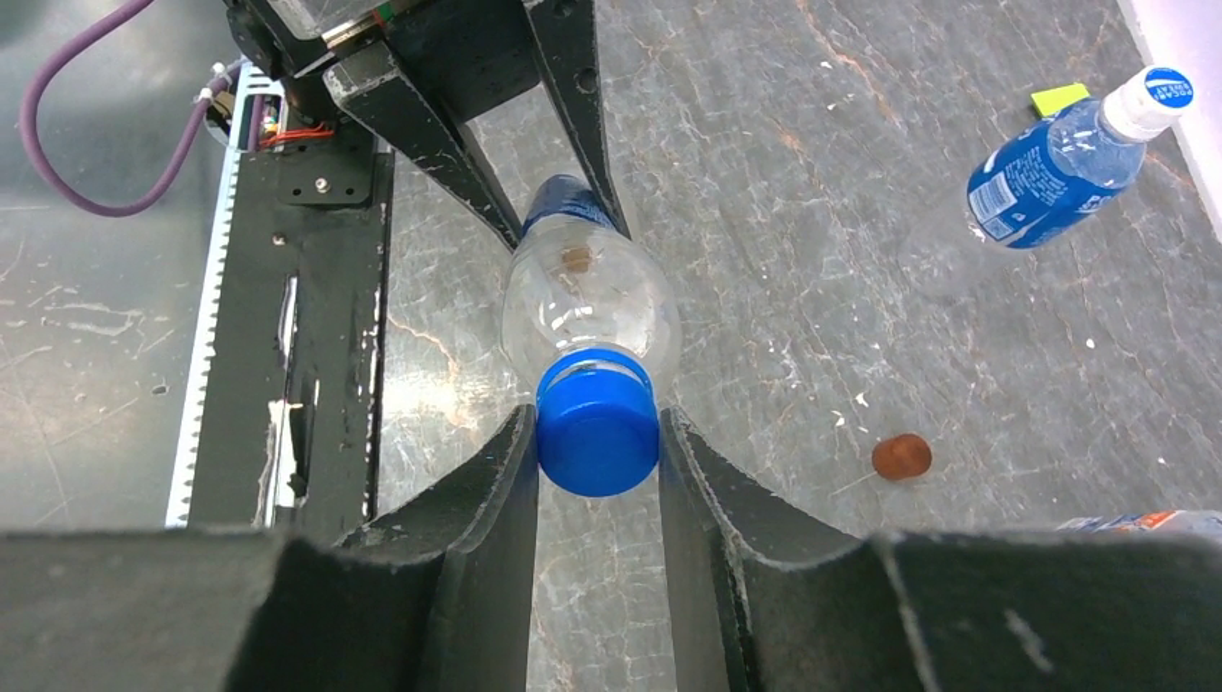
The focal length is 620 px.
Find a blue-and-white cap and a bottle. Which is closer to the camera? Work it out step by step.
Blue-and-white cap: at (1147, 104), depth ~ 30.5 cm
Bottle: at (604, 317), depth ~ 19.3 cm
Comparison: 19.3 < 30.5
Closer to the camera: bottle
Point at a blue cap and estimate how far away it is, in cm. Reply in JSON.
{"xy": [600, 438], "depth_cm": 13.7}
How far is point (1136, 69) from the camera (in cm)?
59.0
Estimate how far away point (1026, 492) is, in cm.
44.9
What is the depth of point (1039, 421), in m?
0.47
